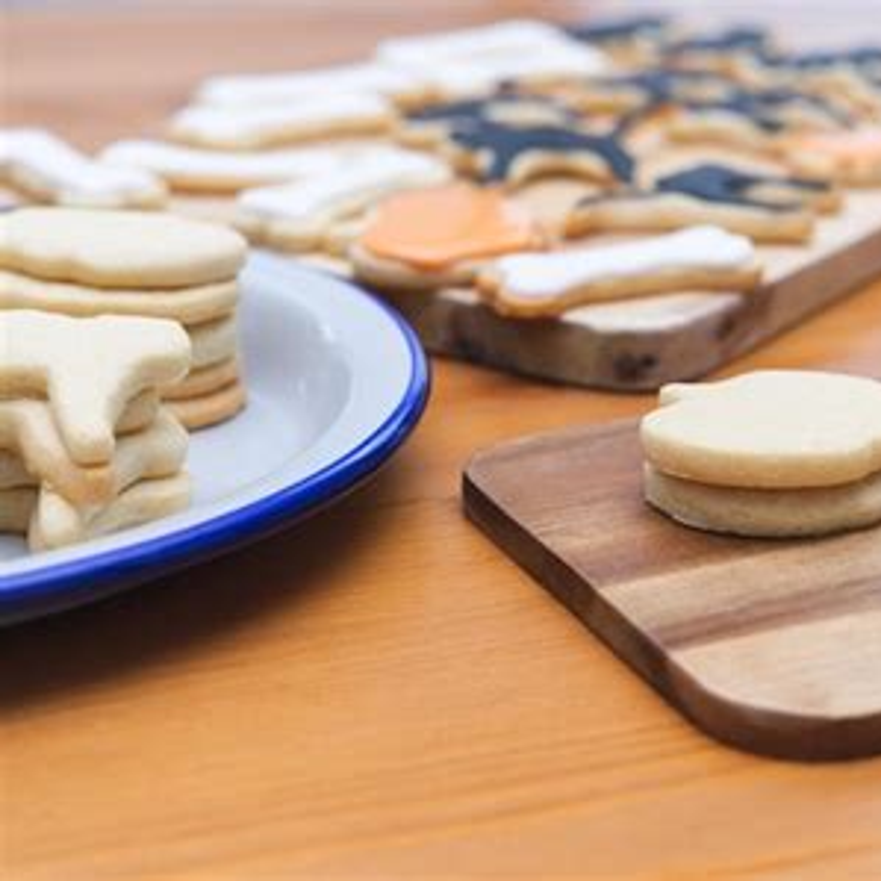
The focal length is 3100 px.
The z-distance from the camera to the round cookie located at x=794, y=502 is 76.0 cm.
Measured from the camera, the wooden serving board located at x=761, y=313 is 94.6 cm away.
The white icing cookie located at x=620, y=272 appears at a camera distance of 91.4 cm.
